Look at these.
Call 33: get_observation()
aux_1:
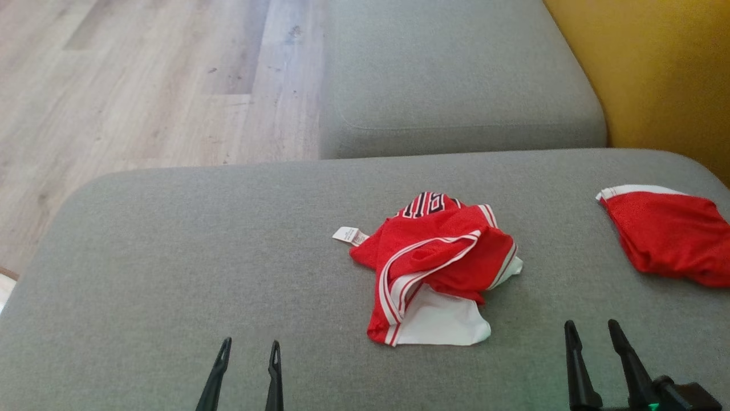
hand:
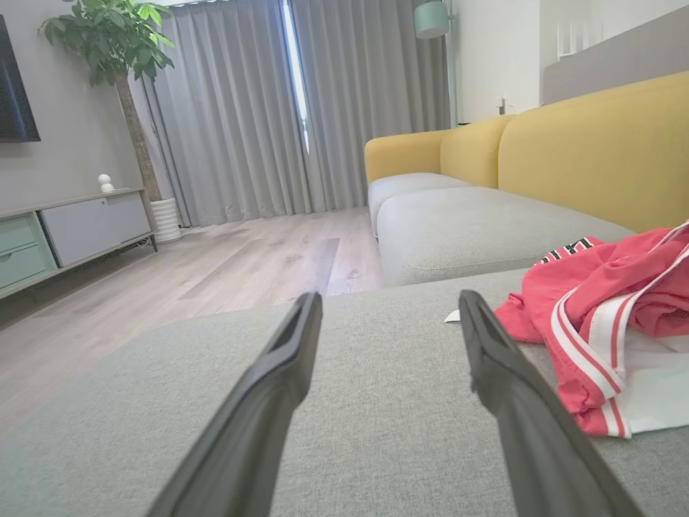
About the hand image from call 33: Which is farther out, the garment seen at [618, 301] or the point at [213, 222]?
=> point at [213, 222]
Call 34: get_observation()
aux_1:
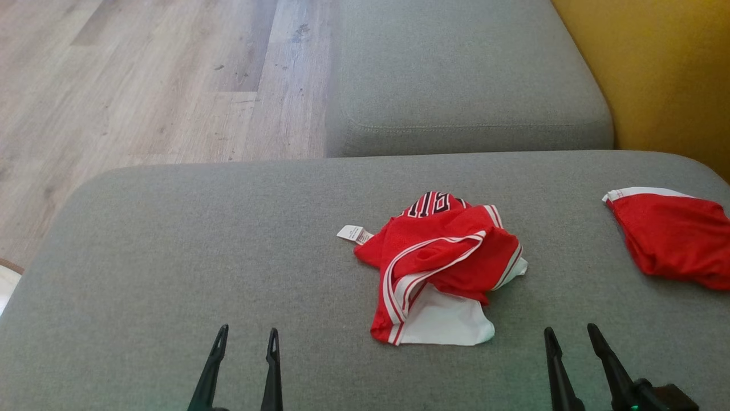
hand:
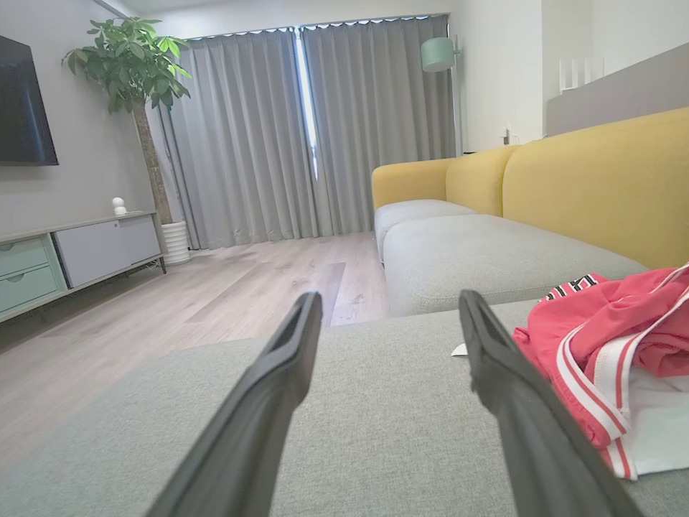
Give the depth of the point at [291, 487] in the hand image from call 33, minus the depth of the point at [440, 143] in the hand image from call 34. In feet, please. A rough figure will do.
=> -11
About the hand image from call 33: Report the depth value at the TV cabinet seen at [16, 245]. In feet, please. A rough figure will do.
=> 6
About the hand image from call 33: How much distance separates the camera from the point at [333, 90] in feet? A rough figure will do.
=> 12
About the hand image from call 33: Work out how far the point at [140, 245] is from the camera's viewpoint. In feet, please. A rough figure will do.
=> 11
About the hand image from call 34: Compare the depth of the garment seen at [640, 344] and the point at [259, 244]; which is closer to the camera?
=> garment seen at [640, 344]
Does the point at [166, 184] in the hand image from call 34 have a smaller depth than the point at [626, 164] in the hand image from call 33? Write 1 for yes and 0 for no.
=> 0
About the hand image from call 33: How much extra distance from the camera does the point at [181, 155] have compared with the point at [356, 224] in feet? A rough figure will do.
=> 3
